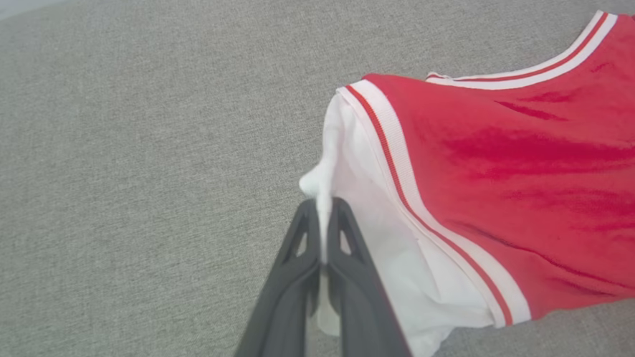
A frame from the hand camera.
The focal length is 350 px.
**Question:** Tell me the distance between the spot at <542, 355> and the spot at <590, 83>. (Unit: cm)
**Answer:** Roughly 17.6 centimeters in a straight line.

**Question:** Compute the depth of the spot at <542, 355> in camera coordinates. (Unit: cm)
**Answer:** It's 16.5 centimeters away.

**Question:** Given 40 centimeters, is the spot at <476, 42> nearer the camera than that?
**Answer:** Yes

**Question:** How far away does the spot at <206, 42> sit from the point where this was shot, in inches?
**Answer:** I'd estimate 10.8 inches.

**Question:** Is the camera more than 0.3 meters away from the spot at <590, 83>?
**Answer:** No

